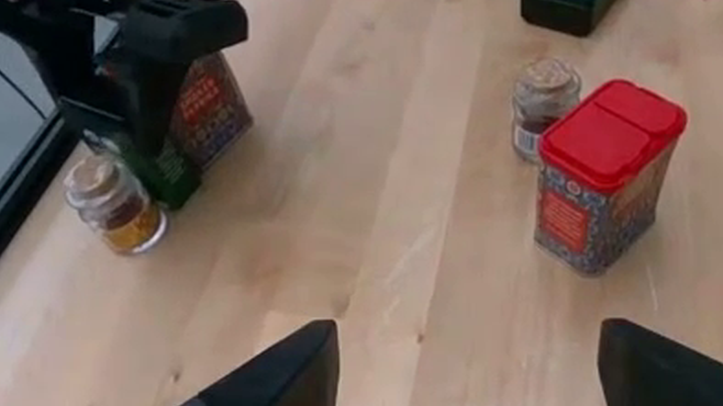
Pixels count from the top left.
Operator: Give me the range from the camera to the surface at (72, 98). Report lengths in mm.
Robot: Approximately 369 millimeters.
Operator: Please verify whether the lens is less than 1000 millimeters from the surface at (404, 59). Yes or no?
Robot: Yes.
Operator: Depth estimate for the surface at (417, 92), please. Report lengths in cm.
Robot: Approximately 44.3 centimeters.
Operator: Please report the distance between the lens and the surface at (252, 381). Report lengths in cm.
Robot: Approximately 7.8 centimeters.
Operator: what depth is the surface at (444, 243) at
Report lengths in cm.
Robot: Approximately 35.3 centimeters.
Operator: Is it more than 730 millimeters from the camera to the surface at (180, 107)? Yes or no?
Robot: No.
